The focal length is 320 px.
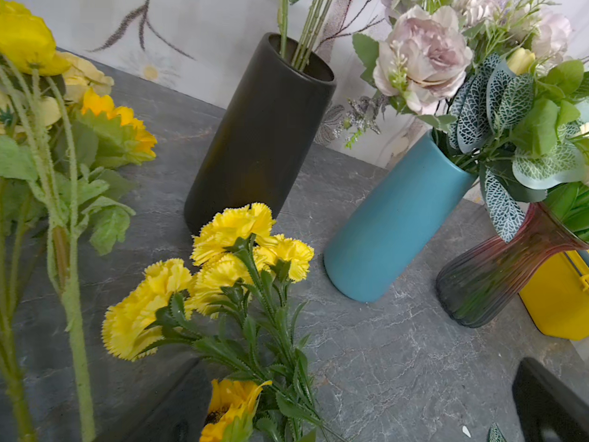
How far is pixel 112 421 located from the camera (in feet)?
0.838

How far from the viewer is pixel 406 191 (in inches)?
12.04

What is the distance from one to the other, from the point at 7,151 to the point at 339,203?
37.7 cm

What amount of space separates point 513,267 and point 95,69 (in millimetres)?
562

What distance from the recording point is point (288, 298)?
0.368 metres

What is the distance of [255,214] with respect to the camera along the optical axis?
29.1cm

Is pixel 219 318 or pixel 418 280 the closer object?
pixel 219 318

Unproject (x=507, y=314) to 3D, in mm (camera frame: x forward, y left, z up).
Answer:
(539, -399, -165)

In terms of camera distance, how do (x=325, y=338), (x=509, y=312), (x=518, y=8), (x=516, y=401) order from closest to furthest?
(x=516, y=401) → (x=518, y=8) → (x=325, y=338) → (x=509, y=312)

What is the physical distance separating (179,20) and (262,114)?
0.314 metres

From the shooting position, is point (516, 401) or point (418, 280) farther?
point (418, 280)

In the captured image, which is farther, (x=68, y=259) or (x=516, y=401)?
(x=68, y=259)

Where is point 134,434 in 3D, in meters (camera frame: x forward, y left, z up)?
(0.077, 0.032, -0.041)

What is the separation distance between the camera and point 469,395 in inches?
15.33

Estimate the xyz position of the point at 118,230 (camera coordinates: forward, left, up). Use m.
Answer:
(0.286, 0.136, -0.005)

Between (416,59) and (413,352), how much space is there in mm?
344

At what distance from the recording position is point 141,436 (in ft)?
0.259

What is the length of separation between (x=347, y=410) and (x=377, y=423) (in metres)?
0.035

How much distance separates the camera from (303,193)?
49.4 centimetres

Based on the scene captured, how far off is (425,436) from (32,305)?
14.57 inches

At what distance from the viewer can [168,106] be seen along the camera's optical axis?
1.597 ft

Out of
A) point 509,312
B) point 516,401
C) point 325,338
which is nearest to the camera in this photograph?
point 516,401

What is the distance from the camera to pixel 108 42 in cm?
48.9
